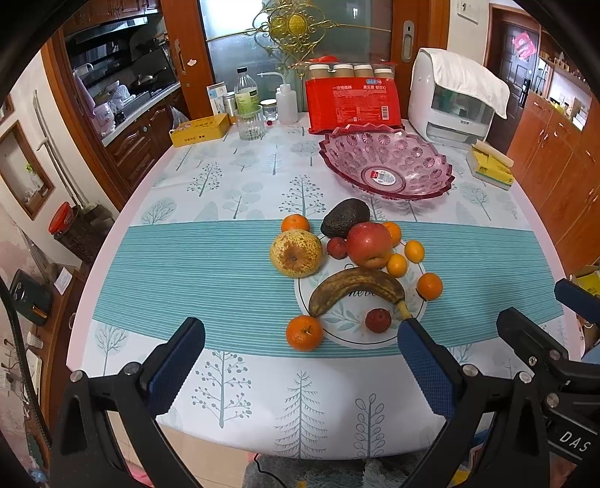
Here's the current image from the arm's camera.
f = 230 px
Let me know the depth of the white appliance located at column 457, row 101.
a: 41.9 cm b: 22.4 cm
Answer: a
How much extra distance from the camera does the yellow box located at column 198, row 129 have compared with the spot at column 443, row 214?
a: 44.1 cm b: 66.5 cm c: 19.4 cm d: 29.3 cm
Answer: c
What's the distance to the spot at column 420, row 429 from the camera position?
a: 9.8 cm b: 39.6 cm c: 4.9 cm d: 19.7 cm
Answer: d
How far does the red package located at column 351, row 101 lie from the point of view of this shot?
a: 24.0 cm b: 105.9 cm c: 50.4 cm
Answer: c
